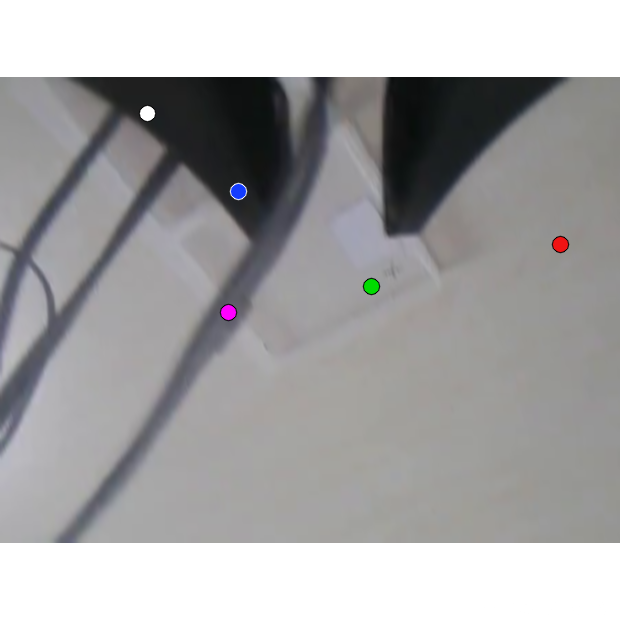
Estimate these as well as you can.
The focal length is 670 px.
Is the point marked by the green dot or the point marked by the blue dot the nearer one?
the point marked by the blue dot
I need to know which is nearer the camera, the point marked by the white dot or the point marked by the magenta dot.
the point marked by the white dot
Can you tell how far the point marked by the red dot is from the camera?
321 mm
